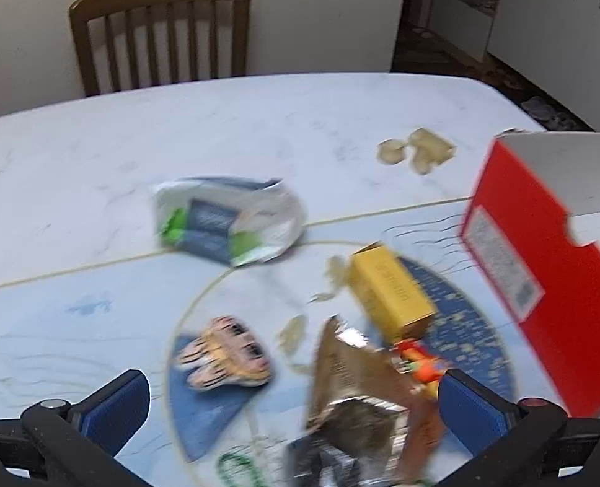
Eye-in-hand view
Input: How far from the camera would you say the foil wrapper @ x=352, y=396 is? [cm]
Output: 24.6cm
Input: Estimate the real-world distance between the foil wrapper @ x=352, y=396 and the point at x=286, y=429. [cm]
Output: 5.7cm
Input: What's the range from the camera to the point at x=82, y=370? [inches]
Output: 11.3in
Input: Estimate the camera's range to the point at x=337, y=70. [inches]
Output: 55.9in
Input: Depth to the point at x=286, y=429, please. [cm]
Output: 27.5cm
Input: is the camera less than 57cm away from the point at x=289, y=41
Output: no
